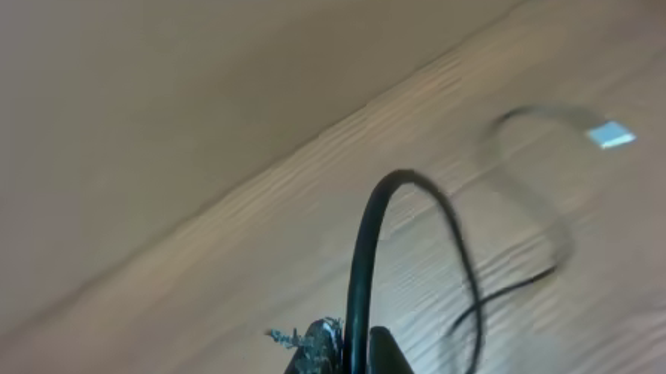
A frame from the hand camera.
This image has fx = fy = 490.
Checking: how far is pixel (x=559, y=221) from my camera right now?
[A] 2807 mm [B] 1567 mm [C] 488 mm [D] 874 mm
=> C
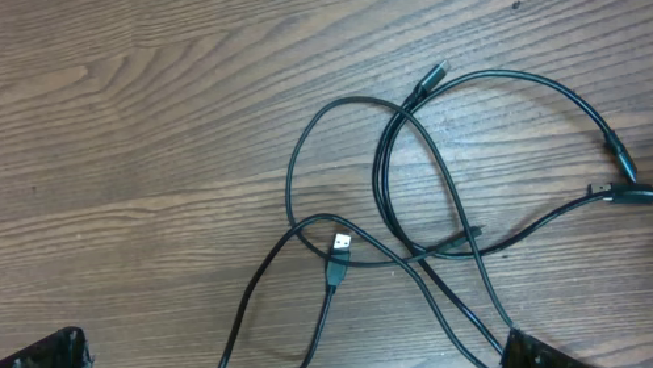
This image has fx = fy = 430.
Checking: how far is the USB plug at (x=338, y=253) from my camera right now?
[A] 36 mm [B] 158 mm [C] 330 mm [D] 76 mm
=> C
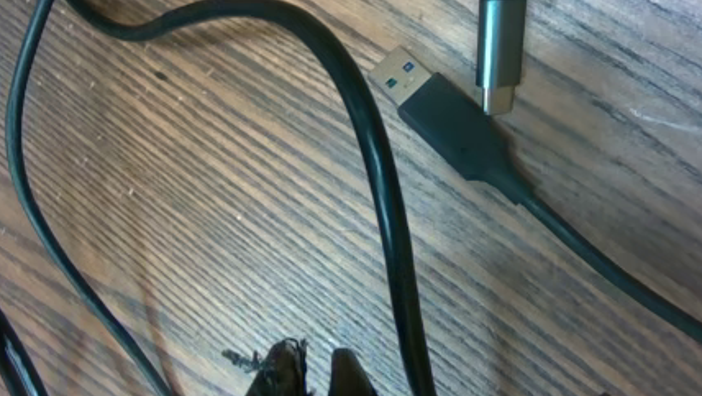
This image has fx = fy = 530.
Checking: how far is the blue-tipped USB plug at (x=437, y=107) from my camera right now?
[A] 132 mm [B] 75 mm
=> A
